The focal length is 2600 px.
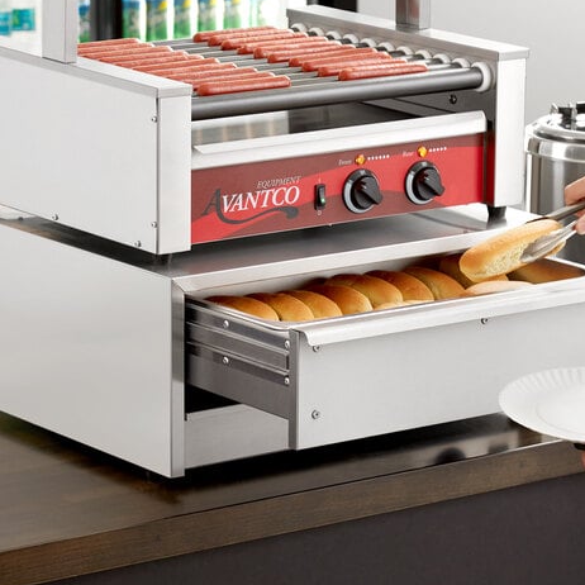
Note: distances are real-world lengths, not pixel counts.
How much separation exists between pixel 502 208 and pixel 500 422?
36cm

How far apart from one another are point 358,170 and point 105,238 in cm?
35

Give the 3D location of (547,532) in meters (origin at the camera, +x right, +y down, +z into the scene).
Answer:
(0.34, 0.32, 3.49)

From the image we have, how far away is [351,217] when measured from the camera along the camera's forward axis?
3.42 metres

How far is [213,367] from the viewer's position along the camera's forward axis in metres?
3.09

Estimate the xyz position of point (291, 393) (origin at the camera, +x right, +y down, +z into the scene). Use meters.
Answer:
(0.00, 0.12, 2.99)

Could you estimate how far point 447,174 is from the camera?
355 cm

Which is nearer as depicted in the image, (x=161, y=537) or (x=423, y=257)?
(x=161, y=537)

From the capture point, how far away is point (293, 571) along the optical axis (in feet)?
10.5

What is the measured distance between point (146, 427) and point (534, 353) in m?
0.53

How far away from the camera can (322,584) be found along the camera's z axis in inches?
127

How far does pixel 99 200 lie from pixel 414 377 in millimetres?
448

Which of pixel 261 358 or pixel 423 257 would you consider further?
pixel 423 257

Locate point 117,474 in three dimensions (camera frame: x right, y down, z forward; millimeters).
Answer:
(-219, 227, 3238)

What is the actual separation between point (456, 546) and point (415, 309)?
15.1 inches

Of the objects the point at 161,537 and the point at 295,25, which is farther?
the point at 295,25

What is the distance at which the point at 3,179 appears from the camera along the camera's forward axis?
344 cm

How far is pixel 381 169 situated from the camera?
3.44 meters

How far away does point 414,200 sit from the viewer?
350cm

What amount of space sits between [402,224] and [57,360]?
0.55m

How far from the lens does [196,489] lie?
314 cm
